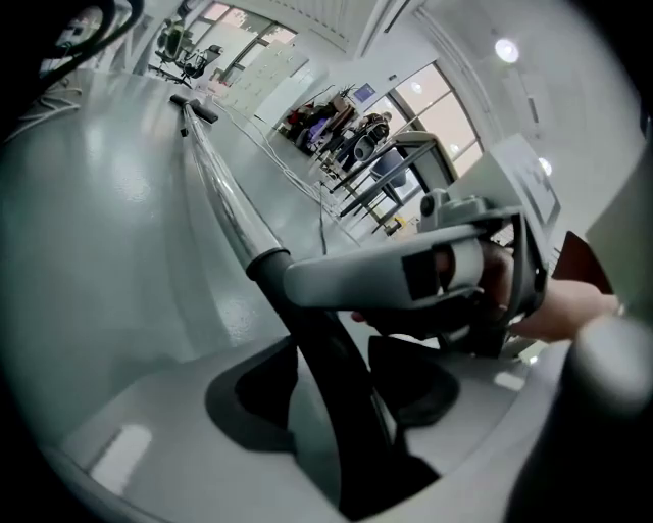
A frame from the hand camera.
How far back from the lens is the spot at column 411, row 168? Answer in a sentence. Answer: The depth is 114.6 centimeters.
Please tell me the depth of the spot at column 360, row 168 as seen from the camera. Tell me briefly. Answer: About 124.7 centimeters from the camera.
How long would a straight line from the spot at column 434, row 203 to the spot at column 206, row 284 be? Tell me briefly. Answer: 23.6 centimeters or so.
